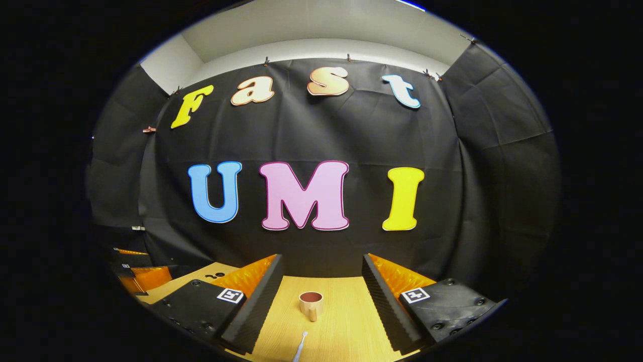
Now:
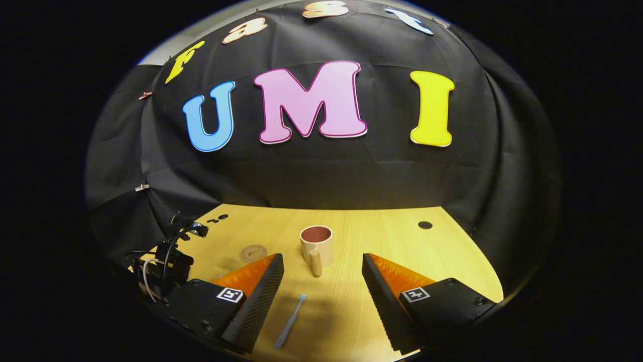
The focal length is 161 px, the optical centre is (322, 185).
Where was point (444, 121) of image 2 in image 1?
[411, 210]
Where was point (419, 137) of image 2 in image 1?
[389, 226]
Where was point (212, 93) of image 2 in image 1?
[219, 168]
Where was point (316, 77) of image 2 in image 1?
[312, 178]
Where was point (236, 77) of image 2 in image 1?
[243, 159]
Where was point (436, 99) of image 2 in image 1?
[406, 193]
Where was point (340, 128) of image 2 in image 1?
[328, 224]
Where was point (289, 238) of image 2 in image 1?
[284, 302]
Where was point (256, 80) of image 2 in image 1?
[261, 169]
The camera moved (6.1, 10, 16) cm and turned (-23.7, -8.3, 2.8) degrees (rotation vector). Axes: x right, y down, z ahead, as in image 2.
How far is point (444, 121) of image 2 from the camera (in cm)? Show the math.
In image 1: (411, 210)
Lens distortion: too large to triangulate
Depth ≈ 40.2 cm
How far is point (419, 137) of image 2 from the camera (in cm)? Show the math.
In image 1: (389, 226)
Lens distortion: too large to triangulate
Depth ≈ 45.1 cm
